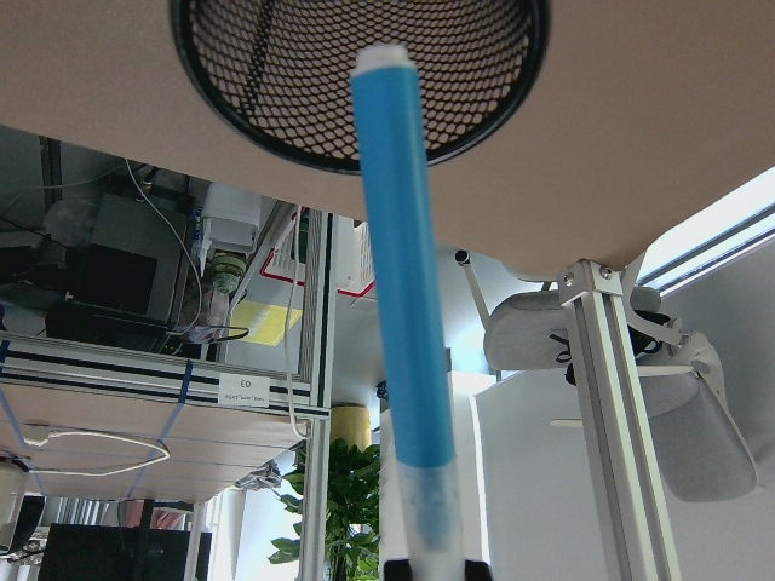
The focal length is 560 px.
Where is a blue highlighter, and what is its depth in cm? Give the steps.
Position in the image: (405, 328)
Edges: (379, 317), (439, 311)
Apparent span = sqrt((439 - 379)**2 + (317 - 311)**2) = 60 px
Real span ~ 1.2 cm
Depth = focal length * real span / apparent span = 560 * 1.2 / 60 = 11.2 cm
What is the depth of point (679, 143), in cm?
30.9
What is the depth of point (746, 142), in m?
0.308
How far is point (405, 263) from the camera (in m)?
0.108
